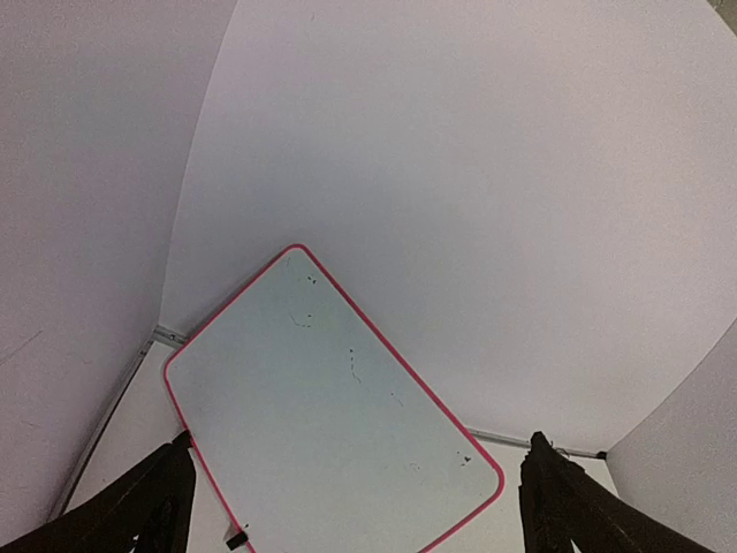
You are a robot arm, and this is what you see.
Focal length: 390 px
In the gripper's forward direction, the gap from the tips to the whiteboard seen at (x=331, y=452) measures 21.8 centimeters.
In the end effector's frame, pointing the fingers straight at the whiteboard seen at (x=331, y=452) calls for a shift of 3.2 centimeters left and 27.4 centimeters down.
